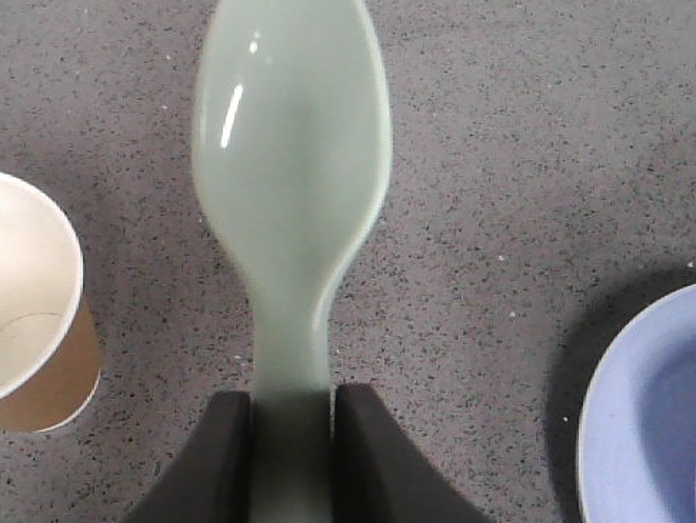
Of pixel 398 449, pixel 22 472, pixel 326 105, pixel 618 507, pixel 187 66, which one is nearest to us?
pixel 398 449

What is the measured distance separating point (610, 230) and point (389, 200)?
130 mm

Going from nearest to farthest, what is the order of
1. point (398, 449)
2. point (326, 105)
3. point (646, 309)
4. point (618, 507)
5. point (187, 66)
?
point (398, 449) → point (326, 105) → point (618, 507) → point (646, 309) → point (187, 66)

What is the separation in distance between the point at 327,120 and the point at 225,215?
0.109 ft

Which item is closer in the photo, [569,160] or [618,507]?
[618,507]

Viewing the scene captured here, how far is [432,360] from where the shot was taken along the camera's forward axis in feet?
1.225

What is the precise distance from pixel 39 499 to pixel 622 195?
35.8 centimetres

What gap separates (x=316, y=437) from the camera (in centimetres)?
11.8

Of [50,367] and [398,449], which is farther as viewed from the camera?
[50,367]

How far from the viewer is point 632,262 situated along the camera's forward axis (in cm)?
41.8

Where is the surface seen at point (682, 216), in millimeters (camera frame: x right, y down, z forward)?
(196, -27, 438)

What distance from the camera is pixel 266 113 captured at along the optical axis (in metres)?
0.160

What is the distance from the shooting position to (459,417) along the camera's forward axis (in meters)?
0.363

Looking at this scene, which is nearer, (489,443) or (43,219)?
(43,219)

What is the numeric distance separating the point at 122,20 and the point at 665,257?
35.4cm

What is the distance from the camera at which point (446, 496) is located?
0.085 metres

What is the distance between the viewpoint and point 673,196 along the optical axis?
0.443 metres

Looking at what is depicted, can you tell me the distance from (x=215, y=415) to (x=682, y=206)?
0.405 m

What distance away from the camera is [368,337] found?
1.225ft

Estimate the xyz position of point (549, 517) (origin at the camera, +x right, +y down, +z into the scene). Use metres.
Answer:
(0.096, 0.123, 0.351)

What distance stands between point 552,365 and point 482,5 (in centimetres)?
24.5

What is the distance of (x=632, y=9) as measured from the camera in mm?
498

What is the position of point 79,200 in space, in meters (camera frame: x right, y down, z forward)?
(-0.148, -0.034, 0.379)
